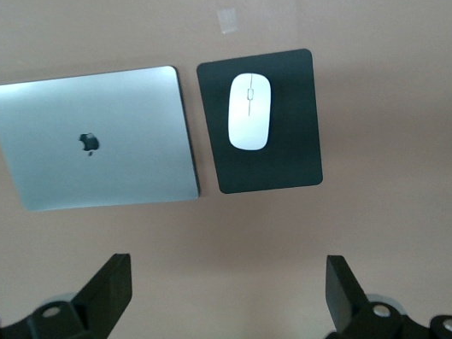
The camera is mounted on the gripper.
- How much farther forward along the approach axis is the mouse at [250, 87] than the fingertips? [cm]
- Roughly 30.4 cm.
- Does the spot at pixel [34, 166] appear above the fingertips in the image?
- Yes.
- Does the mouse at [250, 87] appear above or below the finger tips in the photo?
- In the photo, the mouse at [250, 87] is above the finger tips.
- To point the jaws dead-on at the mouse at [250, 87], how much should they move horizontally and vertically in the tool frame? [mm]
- Move the gripper 10 mm to the right and 105 mm up.
